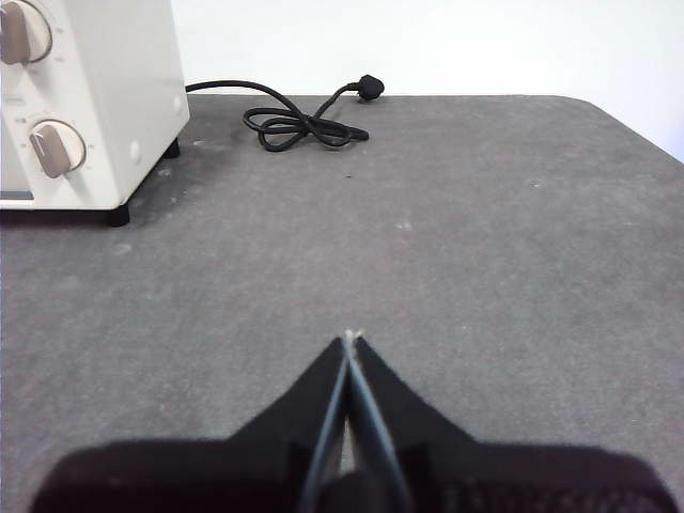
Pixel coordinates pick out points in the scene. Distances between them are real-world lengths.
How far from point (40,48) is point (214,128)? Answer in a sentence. It's about 0.303 metres.
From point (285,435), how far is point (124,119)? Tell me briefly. Around 0.362 metres, point to point.
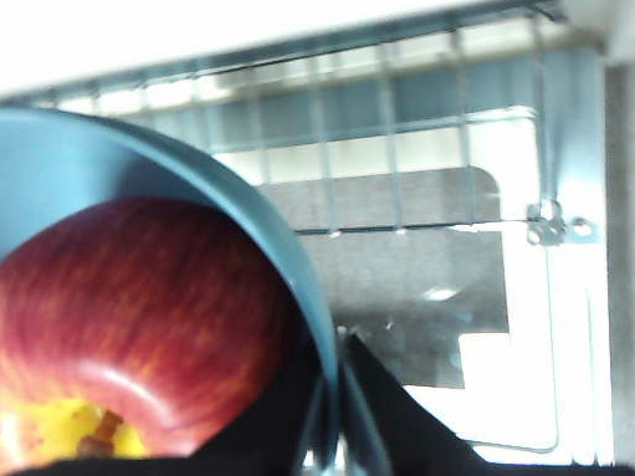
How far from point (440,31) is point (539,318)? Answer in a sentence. It's about 0.132 metres.
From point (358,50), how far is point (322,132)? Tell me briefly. Around 0.041 metres, point to point.
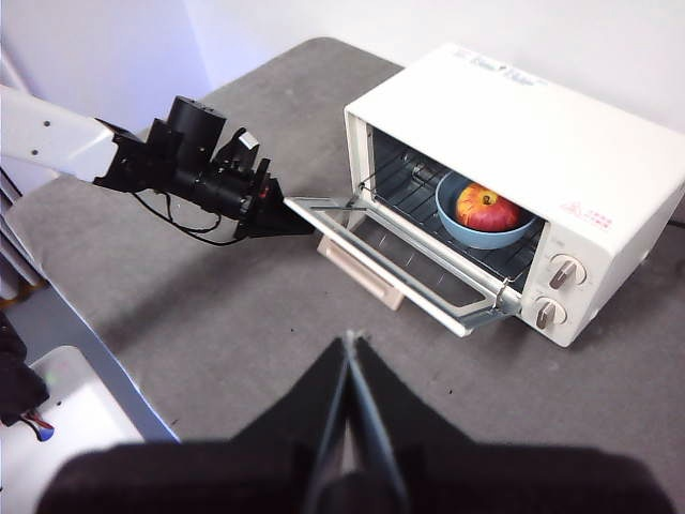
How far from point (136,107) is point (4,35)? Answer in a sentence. It's about 0.373 metres.
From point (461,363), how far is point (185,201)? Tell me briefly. Around 0.514 metres, point to point.
